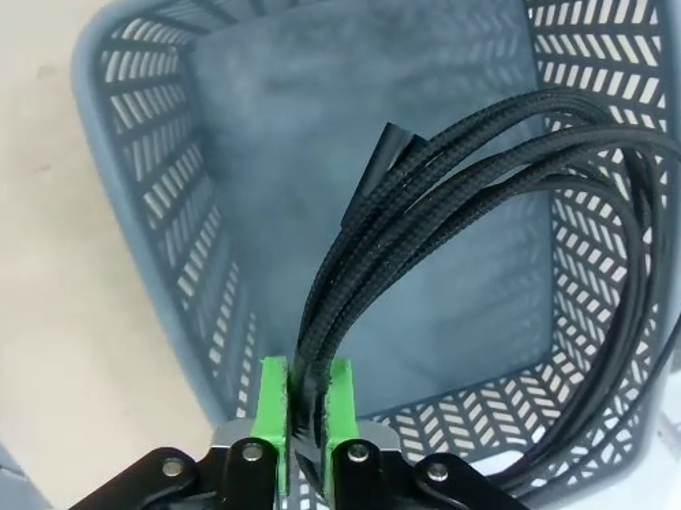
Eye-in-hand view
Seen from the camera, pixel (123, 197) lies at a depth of 6.0 in.
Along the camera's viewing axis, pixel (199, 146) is 10.2 in out.
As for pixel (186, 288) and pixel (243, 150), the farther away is pixel (243, 150).
